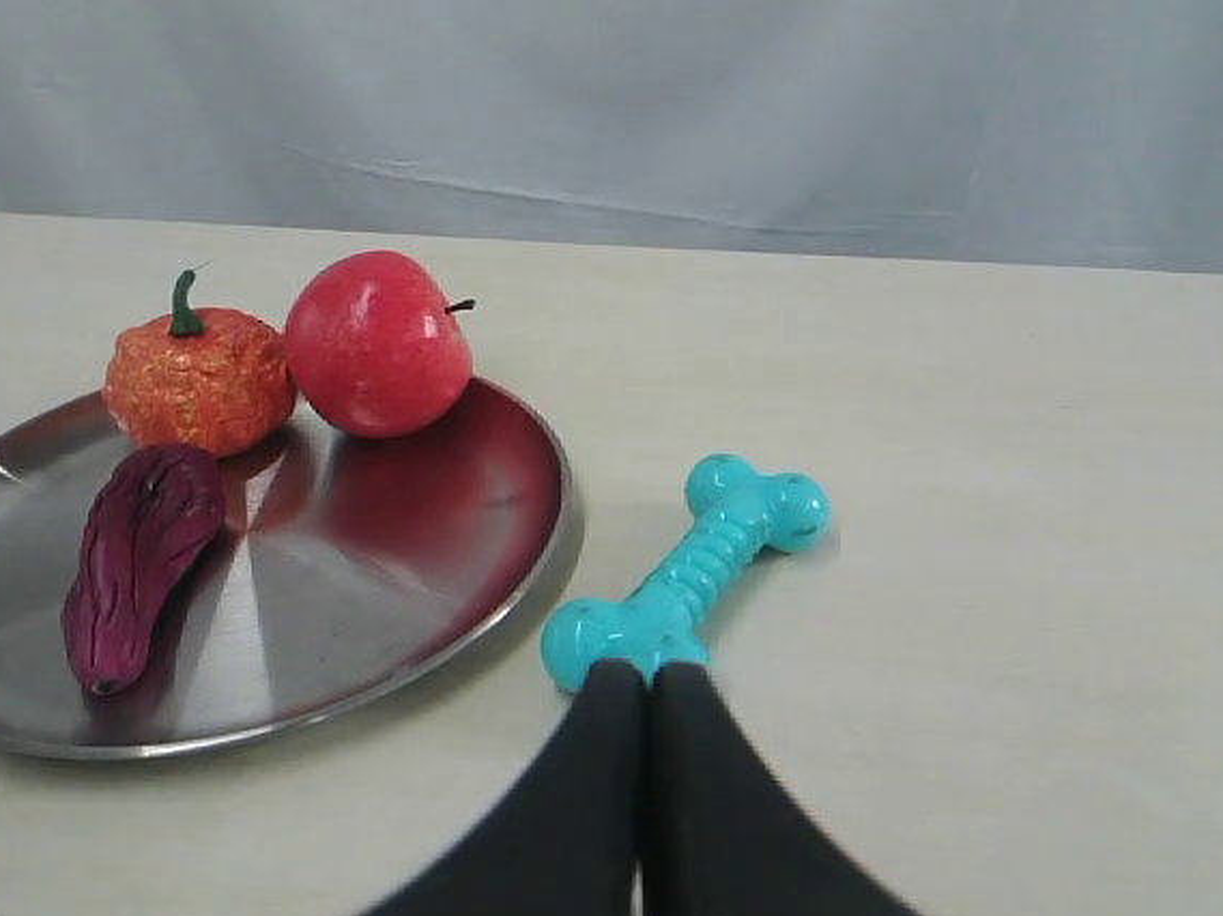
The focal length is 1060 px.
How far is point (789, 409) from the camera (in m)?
0.523
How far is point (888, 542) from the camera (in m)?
0.433
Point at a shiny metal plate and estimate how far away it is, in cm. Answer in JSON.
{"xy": [370, 583], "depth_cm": 40.7}
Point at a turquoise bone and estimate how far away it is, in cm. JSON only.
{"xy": [691, 568], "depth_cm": 37.6}
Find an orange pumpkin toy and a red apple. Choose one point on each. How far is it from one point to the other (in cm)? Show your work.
Orange pumpkin toy: at (198, 381), depth: about 45.5 cm
Red apple: at (379, 342), depth: about 45.2 cm
Difference across the image: about 7.9 cm
Depth difference = 45.5 - 45.2 = 0.3 cm
Total distance = sqrt(difference across the image^2 + depth difference^2) = sqrt(7.9^2 + 0.3^2) = 7.9 cm
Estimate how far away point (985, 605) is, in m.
0.401
